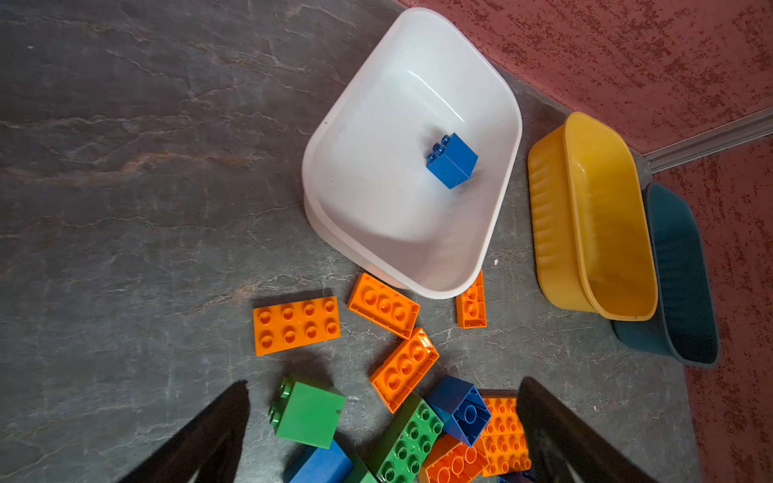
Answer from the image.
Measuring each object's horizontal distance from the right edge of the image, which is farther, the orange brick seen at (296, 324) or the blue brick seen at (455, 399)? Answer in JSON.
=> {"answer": "the orange brick"}
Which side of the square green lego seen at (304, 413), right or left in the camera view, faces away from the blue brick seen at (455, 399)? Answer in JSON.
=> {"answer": "left"}
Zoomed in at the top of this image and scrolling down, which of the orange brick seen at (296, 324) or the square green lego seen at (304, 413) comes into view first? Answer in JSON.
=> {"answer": "the orange brick"}
